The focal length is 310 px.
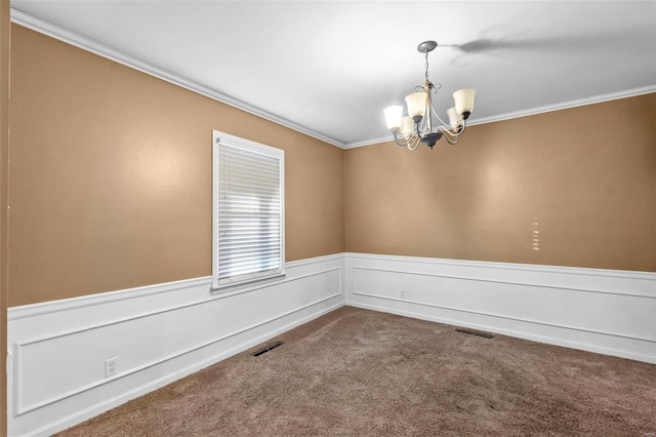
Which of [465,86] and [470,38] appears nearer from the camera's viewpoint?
[470,38]

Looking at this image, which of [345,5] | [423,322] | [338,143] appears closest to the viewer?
[345,5]

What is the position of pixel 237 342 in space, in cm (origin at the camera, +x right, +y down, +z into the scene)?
(-99, 135, 336)

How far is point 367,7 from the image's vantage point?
193 cm

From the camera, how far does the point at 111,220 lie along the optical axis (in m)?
2.39

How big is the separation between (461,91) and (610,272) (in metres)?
2.80

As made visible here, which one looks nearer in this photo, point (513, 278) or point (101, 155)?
point (101, 155)

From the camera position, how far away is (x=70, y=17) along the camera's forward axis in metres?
2.02

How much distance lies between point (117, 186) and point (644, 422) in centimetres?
428

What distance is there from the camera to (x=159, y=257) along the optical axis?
270cm

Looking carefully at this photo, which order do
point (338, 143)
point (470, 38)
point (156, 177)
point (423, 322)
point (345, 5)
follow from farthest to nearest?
point (338, 143), point (423, 322), point (156, 177), point (470, 38), point (345, 5)

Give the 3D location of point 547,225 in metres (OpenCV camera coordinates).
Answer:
(2.60, 0.08, 3.64)

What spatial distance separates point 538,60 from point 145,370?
419cm

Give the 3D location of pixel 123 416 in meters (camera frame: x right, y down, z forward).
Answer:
(-1.50, 1.45, 2.26)

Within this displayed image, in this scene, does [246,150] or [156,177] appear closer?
[156,177]

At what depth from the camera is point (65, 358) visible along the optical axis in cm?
215

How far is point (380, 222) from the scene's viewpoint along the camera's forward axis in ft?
16.1

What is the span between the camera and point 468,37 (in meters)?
2.24

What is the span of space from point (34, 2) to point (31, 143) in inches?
33.4

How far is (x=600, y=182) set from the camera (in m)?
3.37

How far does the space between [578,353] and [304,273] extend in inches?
129

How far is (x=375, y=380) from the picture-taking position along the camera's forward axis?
2777 mm

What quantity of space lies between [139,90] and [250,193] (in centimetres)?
143
